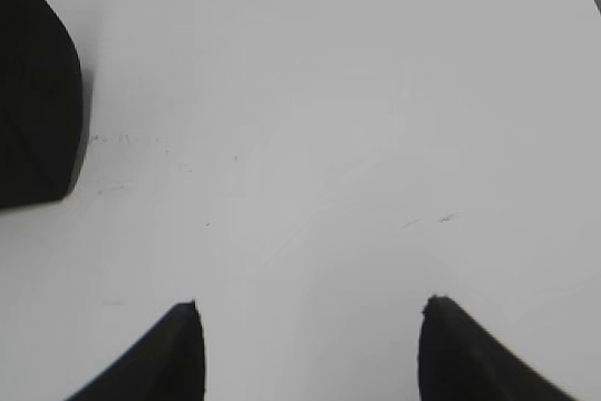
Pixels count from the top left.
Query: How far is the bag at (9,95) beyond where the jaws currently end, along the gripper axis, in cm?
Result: ~25.5 cm
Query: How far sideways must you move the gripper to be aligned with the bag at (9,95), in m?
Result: 0.186 m to the left
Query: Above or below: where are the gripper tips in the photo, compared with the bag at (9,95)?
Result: below
